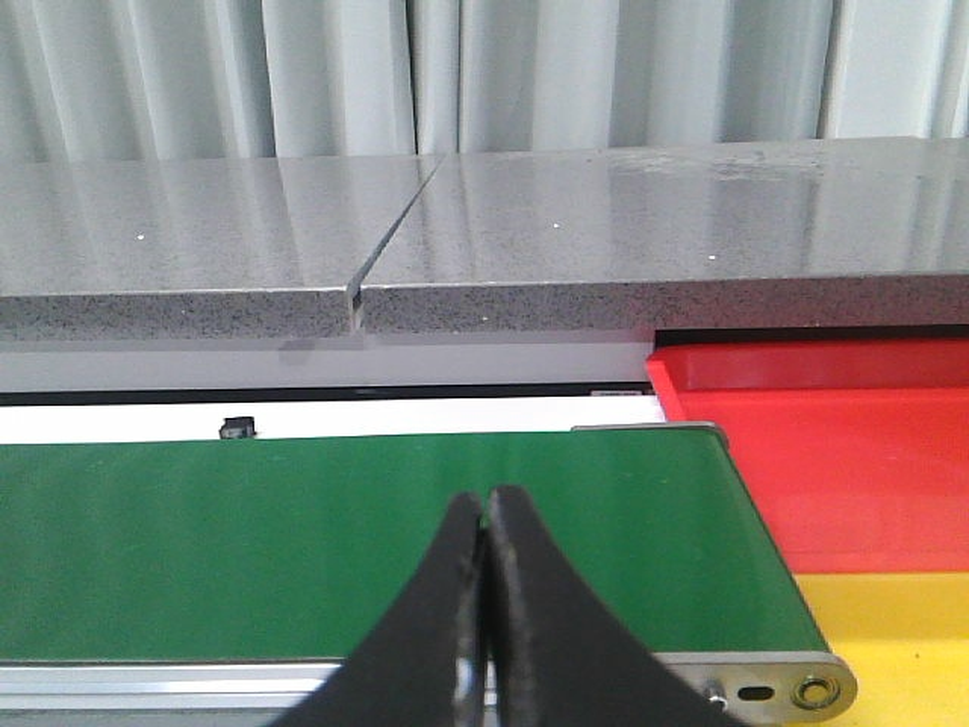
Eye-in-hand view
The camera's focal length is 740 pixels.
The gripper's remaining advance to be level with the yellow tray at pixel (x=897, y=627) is 17.6 centimetres.
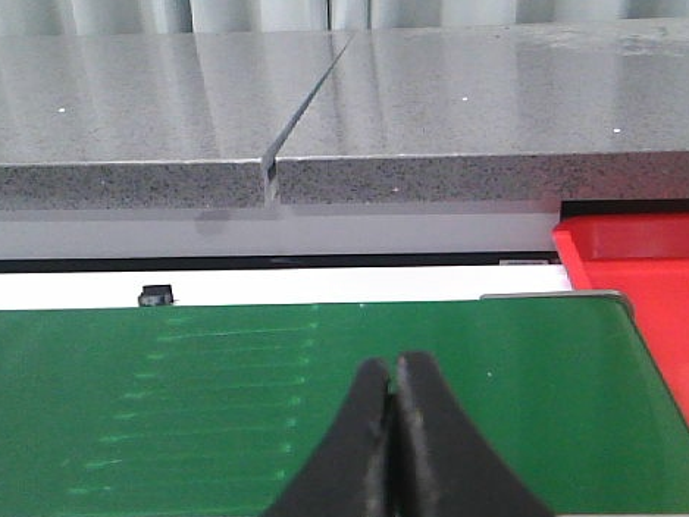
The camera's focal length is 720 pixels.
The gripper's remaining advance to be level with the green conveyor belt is 16.5 centimetres.
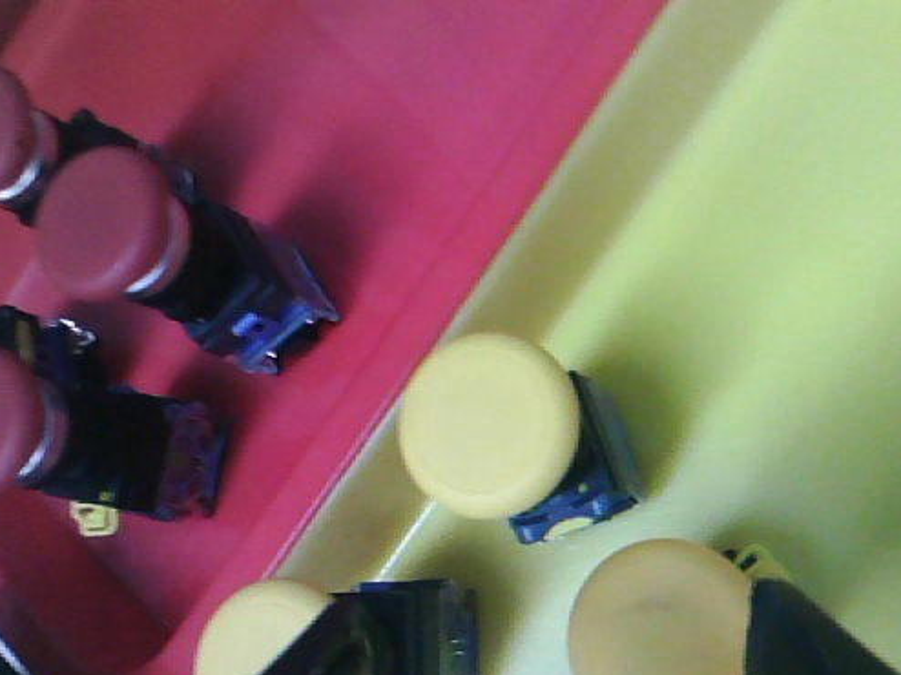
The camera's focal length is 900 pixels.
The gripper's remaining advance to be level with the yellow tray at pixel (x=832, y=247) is 14.6 centimetres.
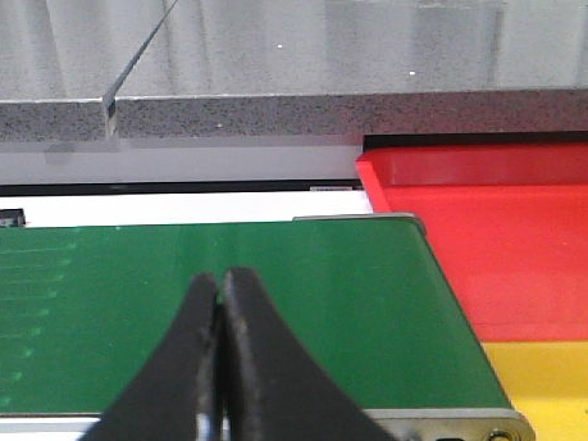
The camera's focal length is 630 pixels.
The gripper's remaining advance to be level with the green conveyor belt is 16.5 centimetres.
